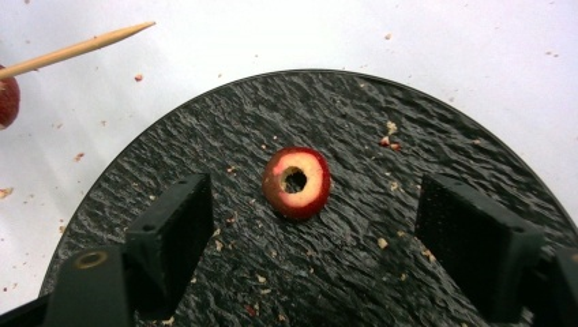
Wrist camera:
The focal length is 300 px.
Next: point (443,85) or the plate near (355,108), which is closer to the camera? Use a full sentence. Of the two, point (443,85) and the plate near (355,108), the one nearest the camera is the plate near (355,108).
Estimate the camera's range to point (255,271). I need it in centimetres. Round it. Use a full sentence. The range from the camera to point (255,271) is 13 cm.
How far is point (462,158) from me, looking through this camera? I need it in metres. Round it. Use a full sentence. Relative to the camera, point (462,158) sits at a depth of 0.12 m.
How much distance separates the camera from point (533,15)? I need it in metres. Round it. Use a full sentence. The camera is separated from point (533,15) by 0.16 m.
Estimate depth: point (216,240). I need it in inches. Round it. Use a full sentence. Measured from the camera, point (216,240) is 5 in away.
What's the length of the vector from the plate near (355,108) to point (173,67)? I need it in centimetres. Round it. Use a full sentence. The vector from the plate near (355,108) to point (173,67) has a length of 11 cm.
